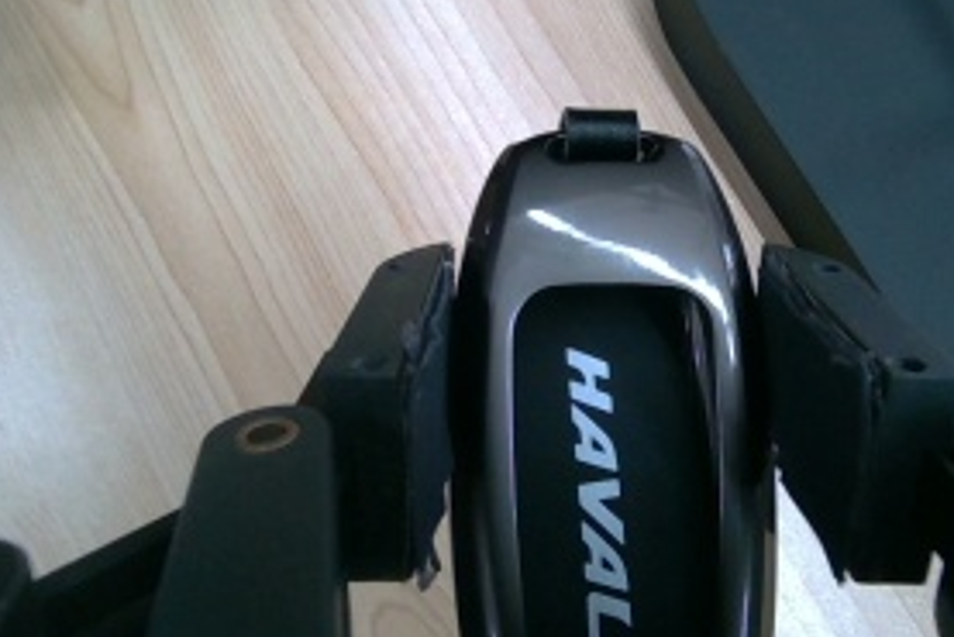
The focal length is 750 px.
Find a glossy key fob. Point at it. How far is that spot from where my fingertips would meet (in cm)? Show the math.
Where the fingertips would meet: pixel (602, 304), depth ≈ 11.2 cm
Glossy key fob: pixel (611, 480), depth ≈ 8.5 cm
Ahead = object depth − fingertip depth = 8.5 − 11.2 = -2.7 cm
Right of the fingertips ≈ -0.1 cm
Down from the fingertips ≈ 1.8 cm
Total distance = √(ahead² + right² + down²) = √((-2.7)² + (-0.1)² + 1.8²) = 3.2 cm
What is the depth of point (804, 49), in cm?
26.1
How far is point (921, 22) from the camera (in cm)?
26.8
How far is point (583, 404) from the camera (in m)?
0.09
